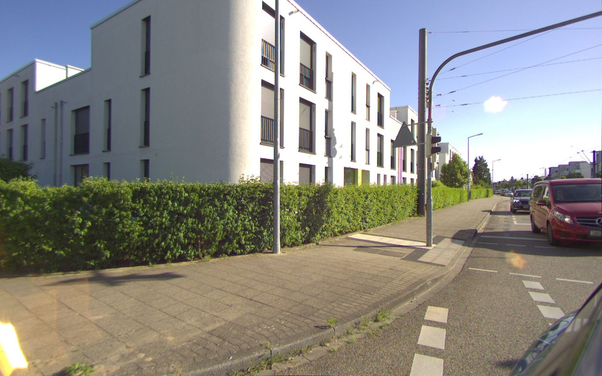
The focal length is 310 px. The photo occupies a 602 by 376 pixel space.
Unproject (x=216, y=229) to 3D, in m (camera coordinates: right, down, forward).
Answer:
(-1.57, 0.84, 6.06)

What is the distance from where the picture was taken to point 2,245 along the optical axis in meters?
5.13

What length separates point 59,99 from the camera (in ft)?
57.9

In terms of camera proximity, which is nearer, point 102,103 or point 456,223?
point 456,223

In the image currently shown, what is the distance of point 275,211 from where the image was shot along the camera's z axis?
262 inches

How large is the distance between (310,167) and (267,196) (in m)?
8.23

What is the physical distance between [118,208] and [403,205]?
12566 millimetres

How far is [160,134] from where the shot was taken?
12.2 m

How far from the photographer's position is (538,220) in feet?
37.8

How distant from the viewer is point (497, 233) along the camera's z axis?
11.3 metres

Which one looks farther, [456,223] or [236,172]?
[456,223]

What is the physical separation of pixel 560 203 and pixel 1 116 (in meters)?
33.8

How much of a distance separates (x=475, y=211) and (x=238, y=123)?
16.4 m

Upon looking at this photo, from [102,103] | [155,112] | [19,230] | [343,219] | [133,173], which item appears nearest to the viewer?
[19,230]

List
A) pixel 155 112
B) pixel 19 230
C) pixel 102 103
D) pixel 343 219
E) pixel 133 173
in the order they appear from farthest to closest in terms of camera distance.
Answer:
pixel 102 103 > pixel 133 173 > pixel 155 112 > pixel 343 219 > pixel 19 230

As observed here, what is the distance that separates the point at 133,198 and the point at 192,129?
6.06 metres

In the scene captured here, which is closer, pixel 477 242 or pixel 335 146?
pixel 477 242

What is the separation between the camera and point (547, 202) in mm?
9691

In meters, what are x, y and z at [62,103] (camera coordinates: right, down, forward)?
(-13.05, -4.32, 17.33)

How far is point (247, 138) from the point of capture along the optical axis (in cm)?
1101

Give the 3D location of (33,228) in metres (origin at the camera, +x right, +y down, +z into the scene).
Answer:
(-4.27, 0.70, 5.04)

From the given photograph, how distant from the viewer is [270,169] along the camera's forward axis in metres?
12.2

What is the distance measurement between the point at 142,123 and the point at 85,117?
5685mm
